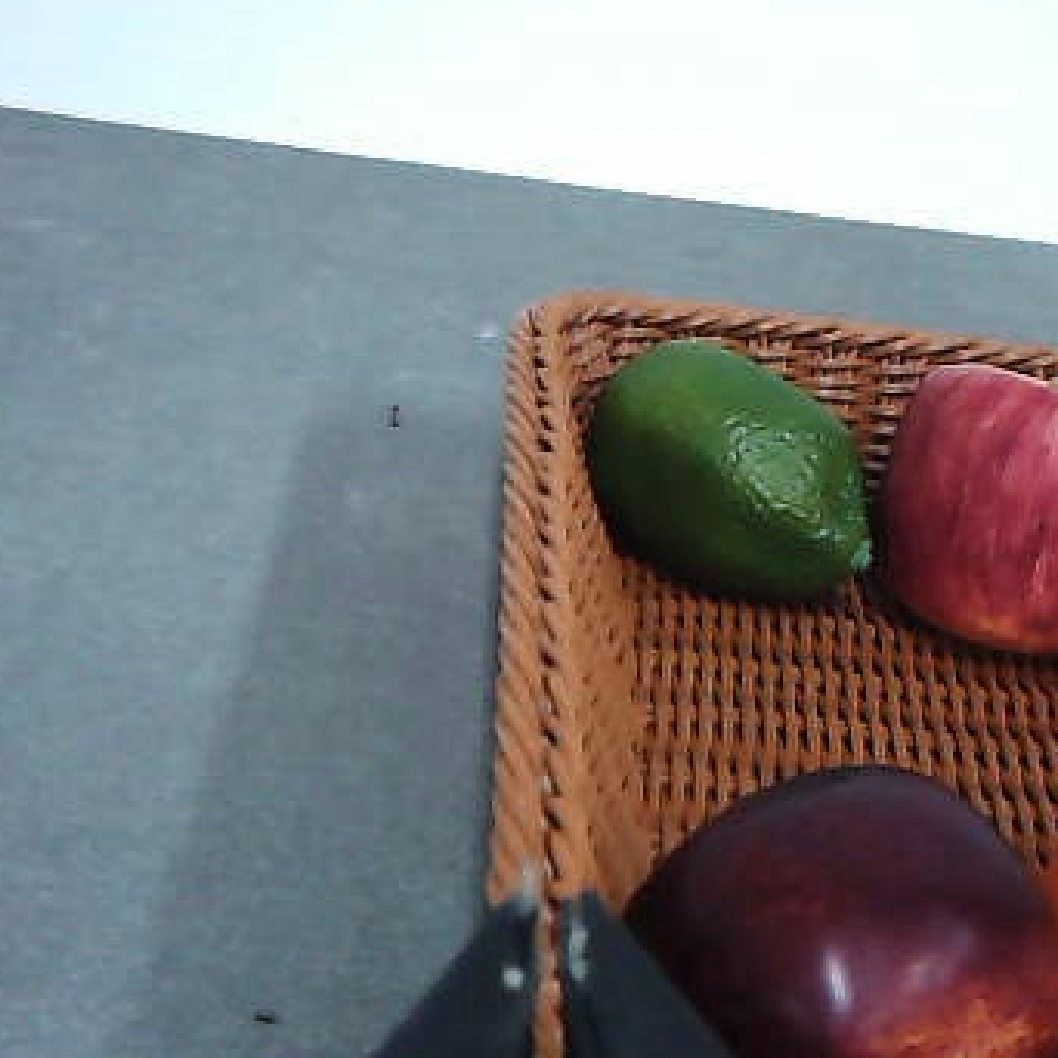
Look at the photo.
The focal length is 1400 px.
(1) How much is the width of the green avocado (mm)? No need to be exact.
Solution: 56
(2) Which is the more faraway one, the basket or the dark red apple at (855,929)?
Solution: basket
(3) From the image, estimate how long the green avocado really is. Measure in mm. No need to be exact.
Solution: 81
